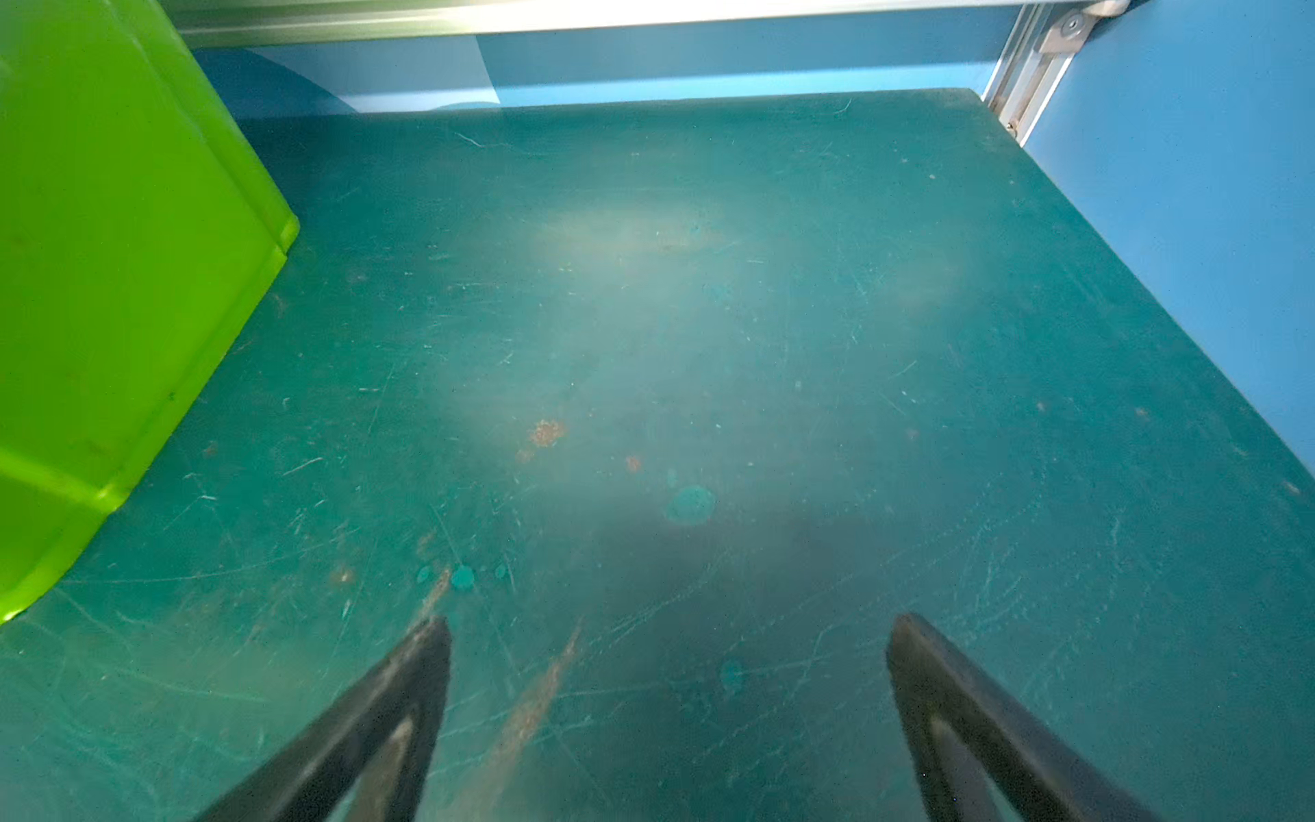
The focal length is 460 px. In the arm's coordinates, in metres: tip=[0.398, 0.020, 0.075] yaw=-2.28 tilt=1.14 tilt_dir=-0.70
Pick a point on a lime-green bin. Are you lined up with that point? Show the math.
Lime-green bin: pixel (148, 224)
Spot straight below the gripper: (661, 689)
Offset right in the image ≈ -0.212 m
Offset up in the image ≈ 0.150 m
Image right, in the arm's axes = (cos(yaw), sin(yaw)) = (cos(-2.28), sin(-2.28)) = (-0.651, -0.759)
Image up, in the arm's axes = (-sin(yaw), cos(yaw)) = (0.759, -0.651)
Move = offset right * image right + offset up * image up = -0.212 * (-0.651, -0.759) + 0.150 * (0.759, -0.651) = (0.252, 0.063) m
Goal = tip + move = (0.398, 0.020) + (0.252, 0.063) = (0.650, 0.083) m
Length of the move = sqrt(0.252^2 + 0.063^2) = 0.260 m
Lined up (within 0.02 m)? 0.260 >= 0.02, so no
